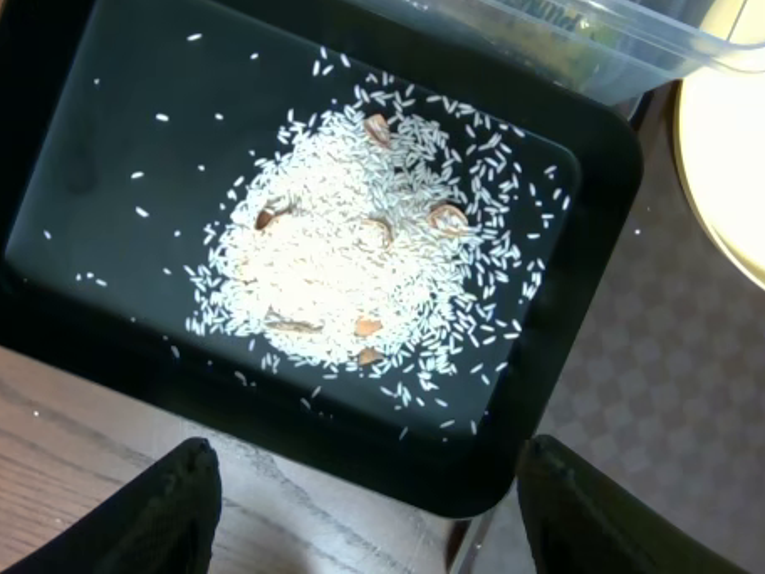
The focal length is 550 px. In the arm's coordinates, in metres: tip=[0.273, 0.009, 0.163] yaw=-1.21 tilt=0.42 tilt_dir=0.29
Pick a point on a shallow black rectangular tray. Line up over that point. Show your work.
Shallow black rectangular tray: at (52, 135)
Going straight down, the gripper lands at: (351, 330)
Error right in the picture: about -0.144 m
Error up in the picture: about 0.094 m
Picture right, in the arm's axes = (cos(yaw), sin(yaw)) = (cos(-1.21), sin(-1.21)) = (0.353, -0.936)
Picture up, in the arm's axes = (-sin(yaw), cos(yaw)) = (0.936, 0.353)
Move = error right * picture right + error up * picture up = -0.144 * (0.353, -0.936) + 0.094 * (0.936, 0.353) = (0.037, 0.168) m
New position = tip + move = (0.273, 0.009) + (0.037, 0.168) = (0.310, 0.177) m
Length of the move = sqrt(0.037^2 + 0.168^2) = 0.172 m
Lined up before the move (within 0.02 m)? 0.172 >= 0.02, so no
